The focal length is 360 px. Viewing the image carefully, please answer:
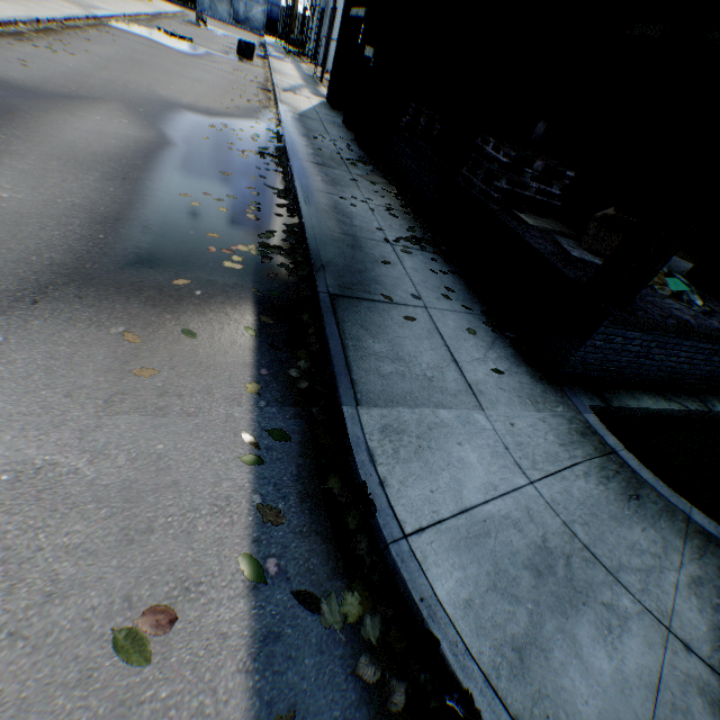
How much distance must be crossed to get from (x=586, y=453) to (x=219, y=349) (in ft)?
12.2

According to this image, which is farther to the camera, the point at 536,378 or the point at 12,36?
the point at 12,36

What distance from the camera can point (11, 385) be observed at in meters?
2.59

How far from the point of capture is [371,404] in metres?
3.21

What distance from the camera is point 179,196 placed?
5609 millimetres

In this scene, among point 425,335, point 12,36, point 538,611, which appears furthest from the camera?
point 12,36

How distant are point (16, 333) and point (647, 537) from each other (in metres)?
5.45

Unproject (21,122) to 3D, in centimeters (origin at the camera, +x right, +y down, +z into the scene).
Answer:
(-559, -393, 595)

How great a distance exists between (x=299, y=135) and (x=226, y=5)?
54037mm

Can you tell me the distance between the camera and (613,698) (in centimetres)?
204

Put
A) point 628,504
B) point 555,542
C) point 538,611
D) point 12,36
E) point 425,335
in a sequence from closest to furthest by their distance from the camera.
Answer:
1. point 538,611
2. point 555,542
3. point 628,504
4. point 425,335
5. point 12,36

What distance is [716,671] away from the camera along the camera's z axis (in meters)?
2.33

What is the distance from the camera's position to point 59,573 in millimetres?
1906

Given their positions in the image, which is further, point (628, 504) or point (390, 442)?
point (628, 504)

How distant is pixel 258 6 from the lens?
45.9m

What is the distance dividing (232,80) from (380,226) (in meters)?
13.7

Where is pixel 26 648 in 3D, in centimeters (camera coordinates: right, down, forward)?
(-155, 134, 168)

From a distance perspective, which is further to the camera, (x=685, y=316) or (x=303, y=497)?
(x=685, y=316)

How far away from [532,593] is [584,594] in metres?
0.42

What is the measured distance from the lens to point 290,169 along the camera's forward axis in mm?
7898

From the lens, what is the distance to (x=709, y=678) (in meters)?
2.28

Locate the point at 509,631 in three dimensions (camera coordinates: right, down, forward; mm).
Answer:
(888, 1618, 2145)

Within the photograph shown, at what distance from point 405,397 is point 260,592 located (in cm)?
192
